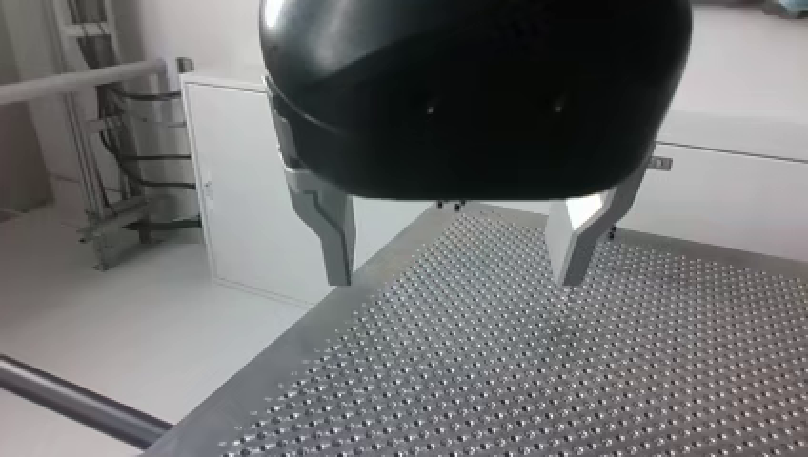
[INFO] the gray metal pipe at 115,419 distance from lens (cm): 53.4
